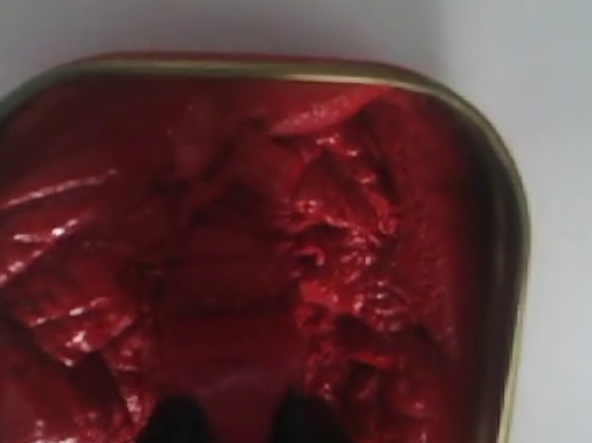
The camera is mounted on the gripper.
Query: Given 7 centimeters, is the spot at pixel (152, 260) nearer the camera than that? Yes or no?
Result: No.
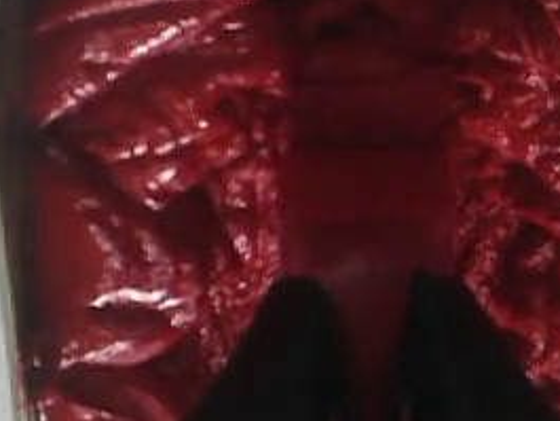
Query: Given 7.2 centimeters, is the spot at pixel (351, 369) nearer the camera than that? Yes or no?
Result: No.
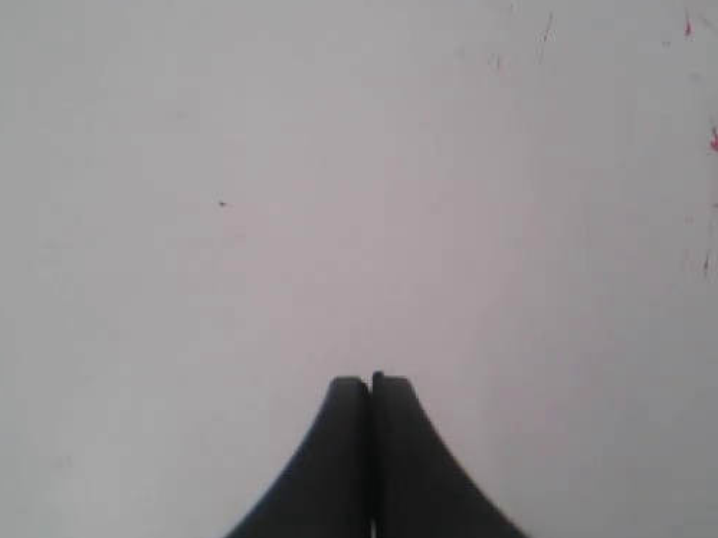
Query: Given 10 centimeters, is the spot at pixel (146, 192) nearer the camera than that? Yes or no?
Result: No.
